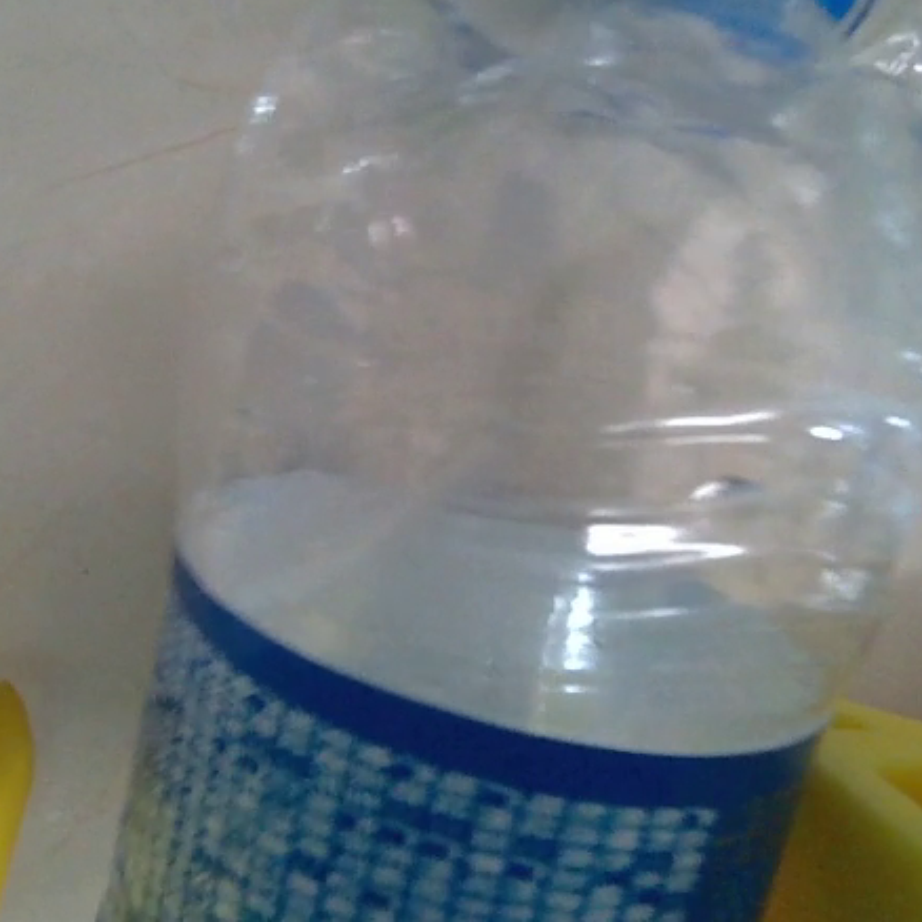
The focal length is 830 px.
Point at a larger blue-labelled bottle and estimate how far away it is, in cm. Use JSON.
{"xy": [579, 316], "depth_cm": 9.8}
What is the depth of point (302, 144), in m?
0.098
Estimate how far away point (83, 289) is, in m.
0.097
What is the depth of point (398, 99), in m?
0.098
